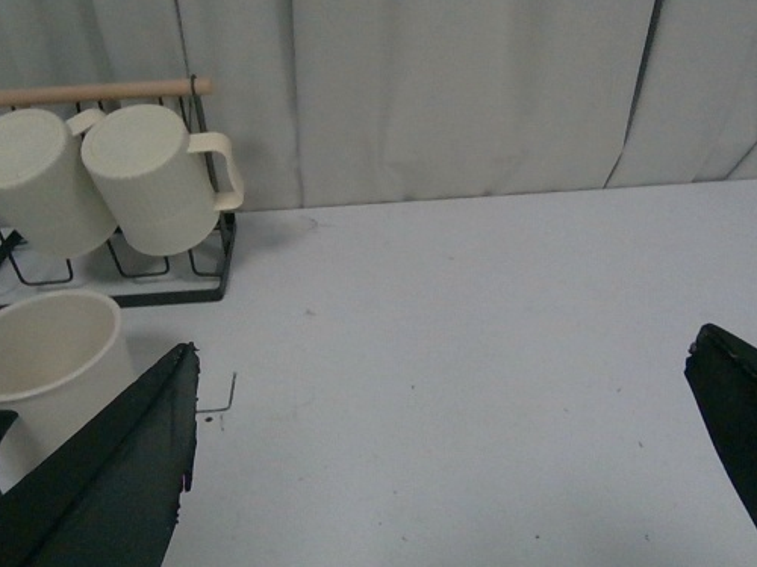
The depth of the small glossy white mug at (x=47, y=359) is 16.0 inches.
The width of the cup at (x=143, y=158) is 3.9 inches.
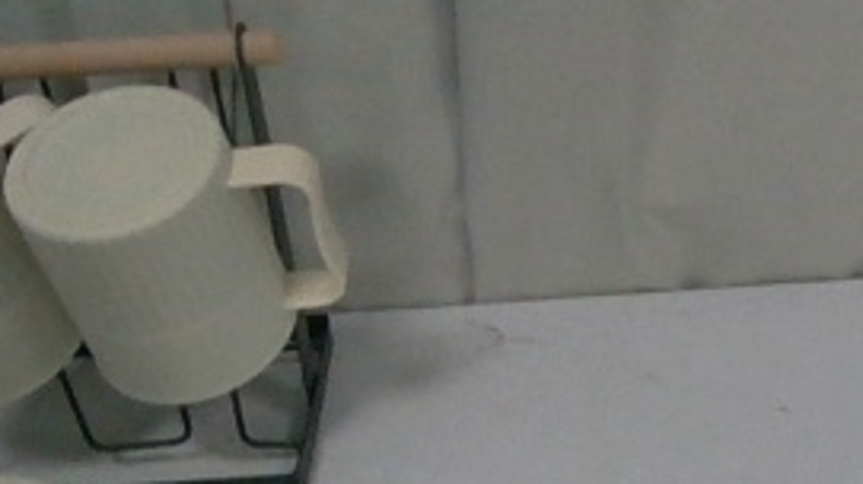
The depth of the cup at (x=138, y=208) is 16.5 inches.
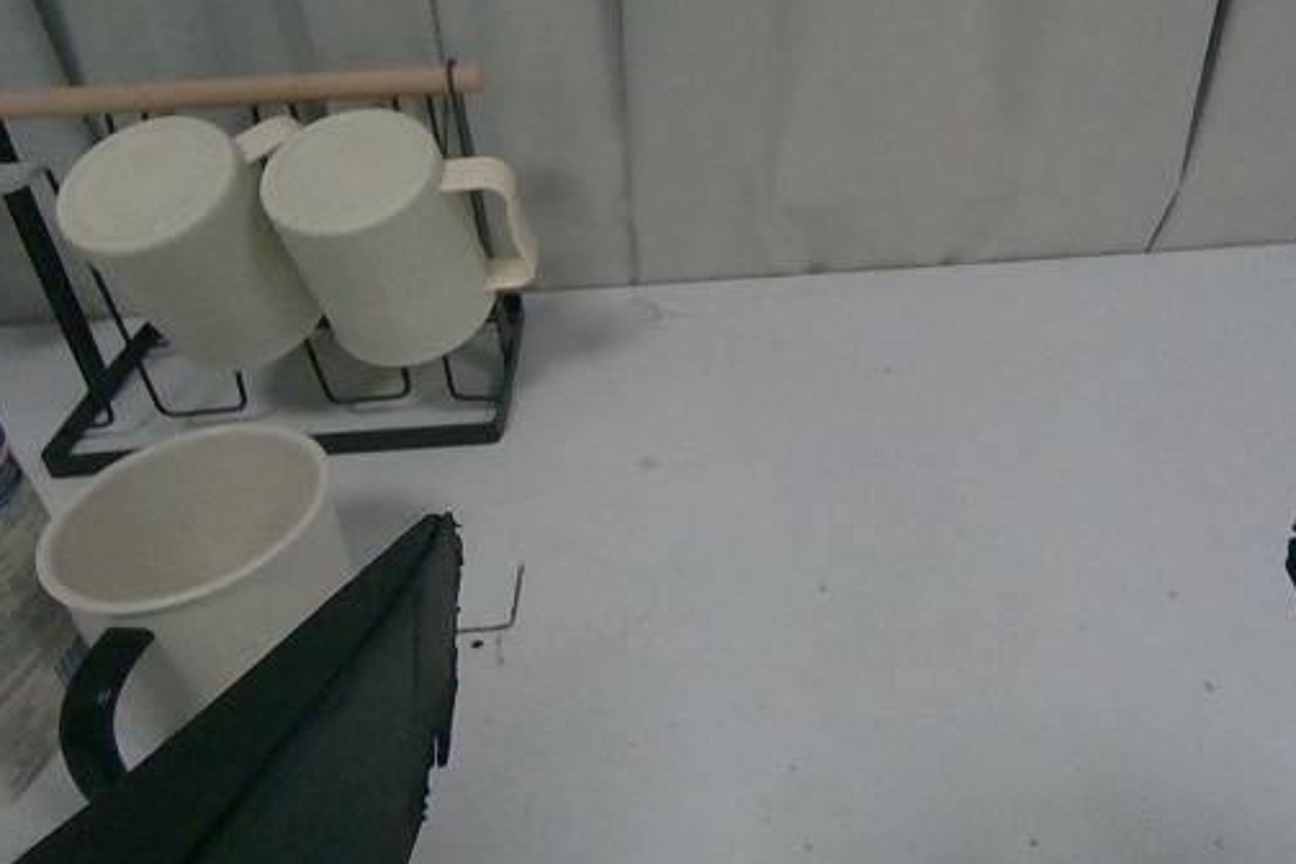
The depth of the small glossy white mug at (x=204, y=541) is 15.9 inches.
